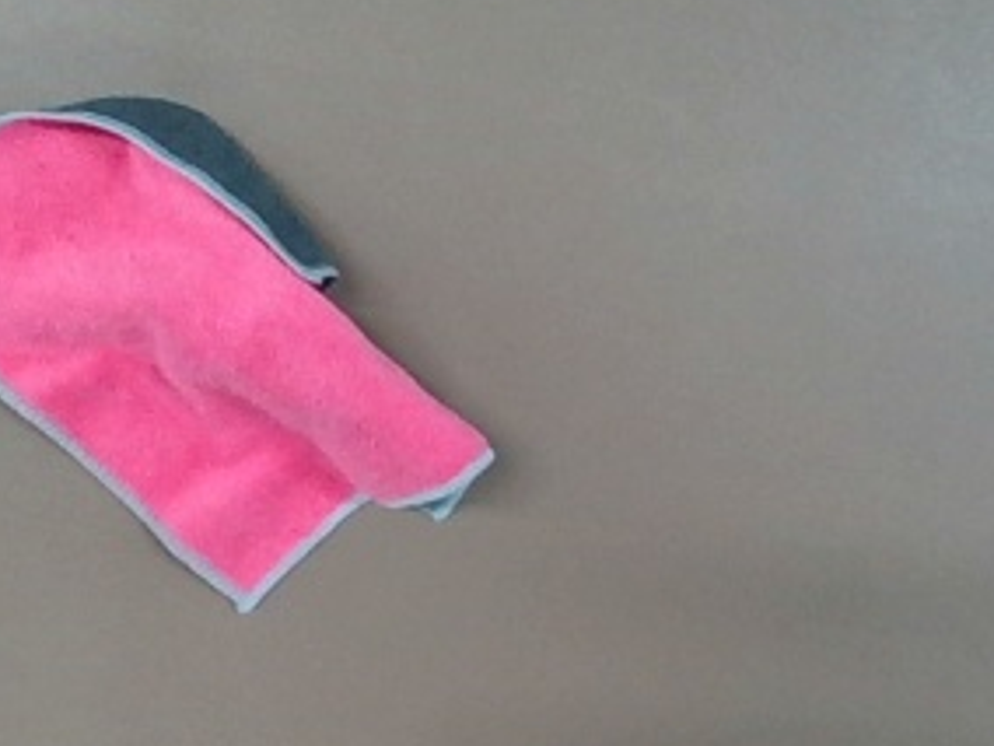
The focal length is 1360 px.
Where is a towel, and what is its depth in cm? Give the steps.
Location: (103, 257)
Edge pixels: (59, 443), (305, 229)
Span in pixels = √((305 − 59)² + (443 − 229)²) = 326 px
Physical span ≈ 14.0 cm
Depth = focal length × physical span / span in pixels = 1360 × 14.0 / 326 = 58.4 cm
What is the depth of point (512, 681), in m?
0.614
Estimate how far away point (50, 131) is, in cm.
54.8
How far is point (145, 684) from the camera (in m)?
0.608
